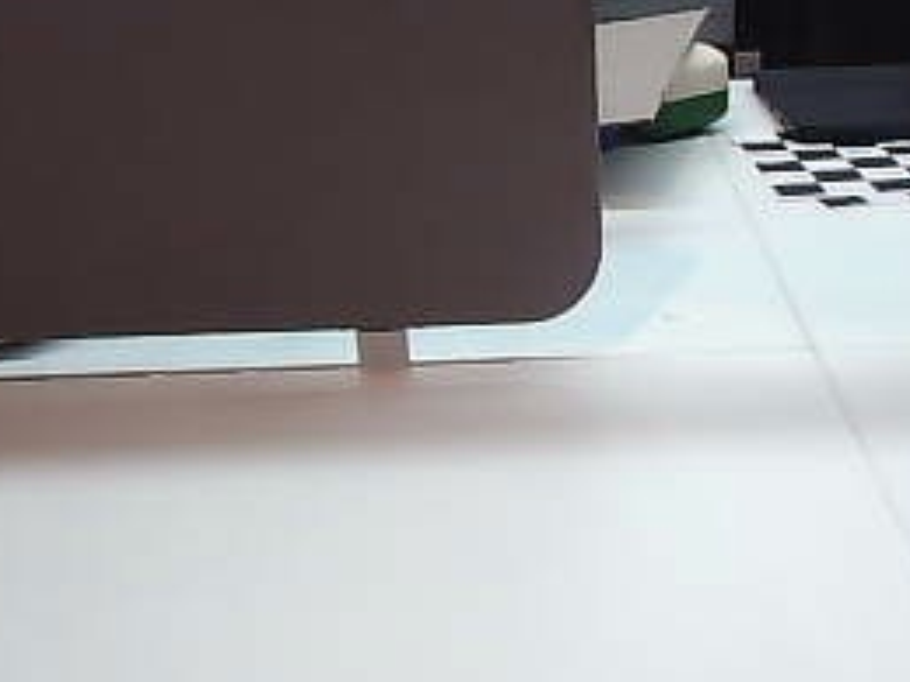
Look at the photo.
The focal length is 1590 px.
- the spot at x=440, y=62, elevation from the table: 13.9 cm
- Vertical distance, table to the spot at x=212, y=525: 0.0 cm
